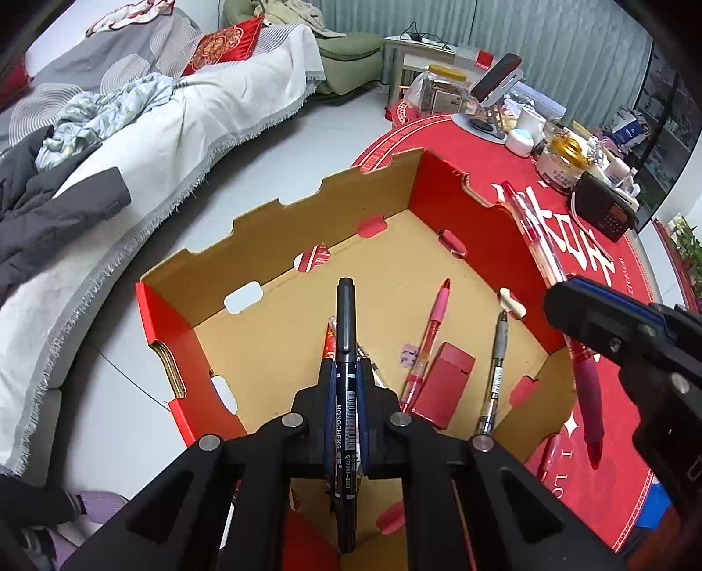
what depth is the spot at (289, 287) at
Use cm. 25.5
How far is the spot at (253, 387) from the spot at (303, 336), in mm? 62
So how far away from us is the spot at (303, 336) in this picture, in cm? 23.2
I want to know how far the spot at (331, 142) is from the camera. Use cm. 118.4
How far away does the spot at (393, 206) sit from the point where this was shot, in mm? 291
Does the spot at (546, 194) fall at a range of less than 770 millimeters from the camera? Yes
